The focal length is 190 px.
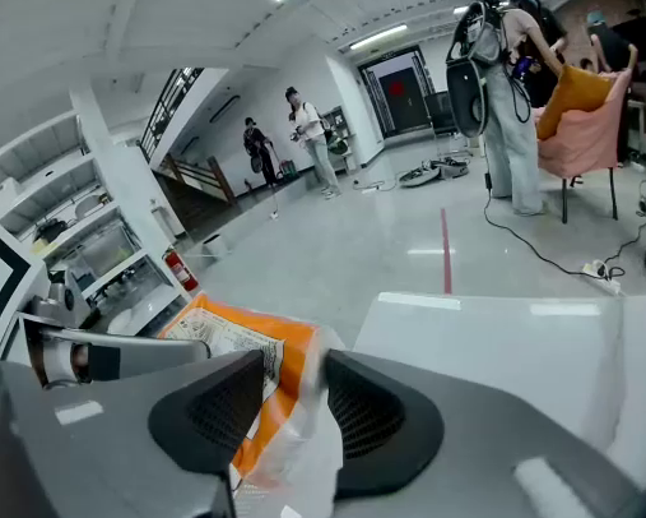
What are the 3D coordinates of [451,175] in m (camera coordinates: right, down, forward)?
(1.324, -0.826, 1.722)

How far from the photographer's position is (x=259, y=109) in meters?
3.519

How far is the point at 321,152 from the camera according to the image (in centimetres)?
251.4

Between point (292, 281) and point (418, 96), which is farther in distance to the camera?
point (418, 96)

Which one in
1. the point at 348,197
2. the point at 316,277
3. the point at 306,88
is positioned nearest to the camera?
the point at 316,277

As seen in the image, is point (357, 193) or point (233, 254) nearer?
point (233, 254)

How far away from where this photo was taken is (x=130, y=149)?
2.192m

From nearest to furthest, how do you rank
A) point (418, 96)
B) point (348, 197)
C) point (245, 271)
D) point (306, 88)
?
point (245, 271) → point (348, 197) → point (306, 88) → point (418, 96)

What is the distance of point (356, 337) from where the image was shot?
2.397ft

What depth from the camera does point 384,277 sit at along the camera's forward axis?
3.162ft

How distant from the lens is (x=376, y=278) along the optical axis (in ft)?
3.200

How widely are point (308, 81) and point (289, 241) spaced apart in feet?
11.462

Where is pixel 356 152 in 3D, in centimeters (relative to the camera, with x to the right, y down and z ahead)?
(70.3, -210.5, 356.2)

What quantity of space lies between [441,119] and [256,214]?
3.019m

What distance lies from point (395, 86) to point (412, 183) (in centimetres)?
555.7

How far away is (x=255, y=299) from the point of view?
1.162 m

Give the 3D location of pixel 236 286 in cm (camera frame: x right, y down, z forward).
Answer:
(-66.6, 21.7, 138.6)

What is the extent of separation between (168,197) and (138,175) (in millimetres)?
716

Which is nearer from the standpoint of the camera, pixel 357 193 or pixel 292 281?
pixel 292 281

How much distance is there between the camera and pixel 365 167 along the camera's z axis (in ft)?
11.947

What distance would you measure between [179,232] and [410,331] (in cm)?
416.3

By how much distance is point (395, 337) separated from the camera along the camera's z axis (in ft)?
0.750

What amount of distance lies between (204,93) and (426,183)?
414.4cm
